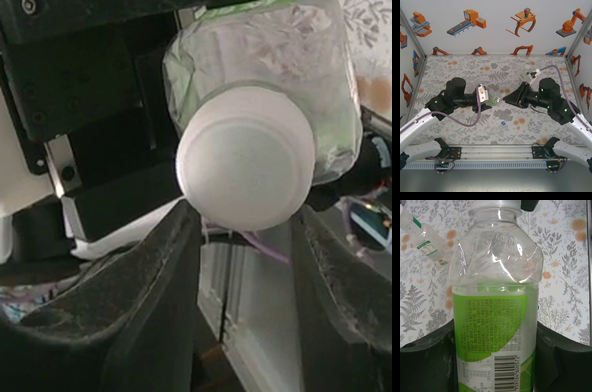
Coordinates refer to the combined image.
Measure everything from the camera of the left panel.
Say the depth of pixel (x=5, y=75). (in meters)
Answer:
Roughly 0.222 meters.
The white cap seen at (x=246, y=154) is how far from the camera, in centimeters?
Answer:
Roughly 12.8 centimeters.
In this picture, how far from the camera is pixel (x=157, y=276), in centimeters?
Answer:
Roughly 9.4 centimeters.
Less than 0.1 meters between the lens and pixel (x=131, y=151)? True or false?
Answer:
False.
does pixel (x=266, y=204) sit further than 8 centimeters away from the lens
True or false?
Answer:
True.
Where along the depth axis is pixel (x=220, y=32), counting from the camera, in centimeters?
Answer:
Roughly 16.0 centimeters.
